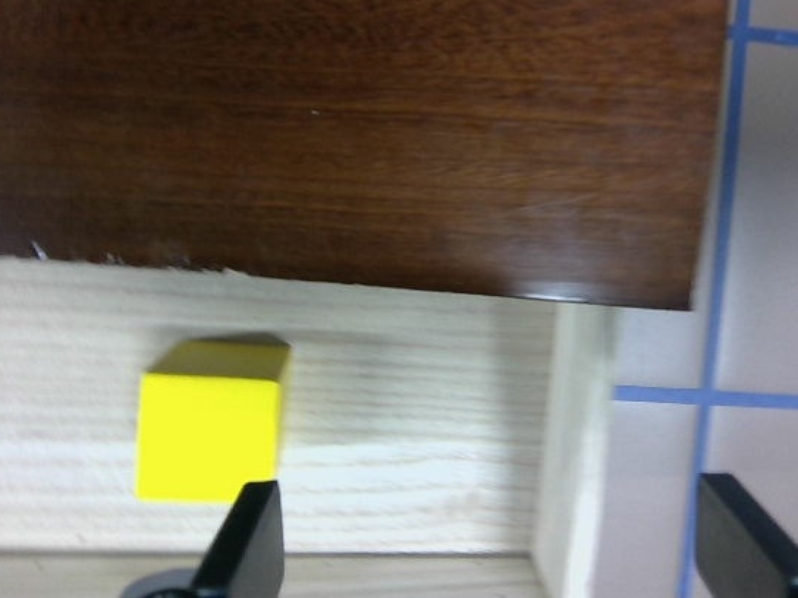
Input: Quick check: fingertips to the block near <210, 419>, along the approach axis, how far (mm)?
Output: 98 millimetres
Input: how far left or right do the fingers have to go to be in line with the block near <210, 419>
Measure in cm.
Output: left: 9.7 centimetres
